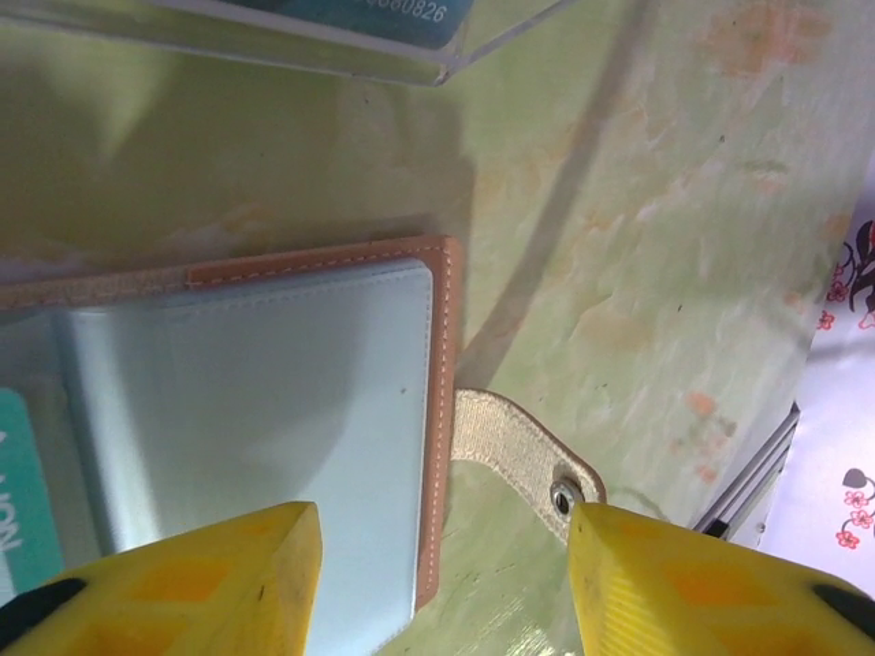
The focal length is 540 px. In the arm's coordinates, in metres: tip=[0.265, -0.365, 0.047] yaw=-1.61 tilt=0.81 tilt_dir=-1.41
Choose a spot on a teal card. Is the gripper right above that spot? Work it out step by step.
Teal card: pixel (21, 479)
Spot straight below the gripper: (370, 448)
Offset right in the image ≈ -0.054 m
Offset up in the image ≈ 0.020 m (measured parallel to the ground, though from here the point appears below the landing spot)
Image right, in the arm's axes = (cos(yaw), sin(yaw)) = (cos(-1.61), sin(-1.61)) = (-0.039, -0.999)
Image up, in the arm's axes = (-sin(yaw), cos(yaw)) = (0.999, -0.039)
Move = offset right * image right + offset up * image up = -0.054 * (-0.039, -0.999) + 0.020 * (0.999, -0.039) = (0.022, 0.053) m
New position = tip + move = (0.265, -0.365) + (0.022, 0.053) = (0.287, -0.312) m
Distance to move = sqrt(0.022^2 + 0.053^2) = 0.057 m
Lined up (within 0.02 m)? 0.057 >= 0.02, so no
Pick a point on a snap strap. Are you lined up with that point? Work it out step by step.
Snap strap: pixel (527, 451)
Spot straight below the gripper: (370, 448)
Offset right in the image ≈ 0.033 m
Offset up in the image ≈ -0.010 m
Image right, in the arm's axes = (cos(yaw), sin(yaw)) = (cos(-1.61), sin(-1.61)) = (-0.039, -0.999)
Image up, in the arm's axes = (-sin(yaw), cos(yaw)) = (0.999, -0.039)
Move = offset right * image right + offset up * image up = 0.033 * (-0.039, -0.999) + (-0.010) * (0.999, -0.039) = (-0.011, -0.033) m
New position = tip + move = (0.265, -0.365) + (-0.011, -0.033) = (0.254, -0.398) m
Distance to move = sqrt((-0.011)^2 + (-0.033)^2) = 0.035 m
Lined up (within 0.02 m)? 0.035 >= 0.02, so no
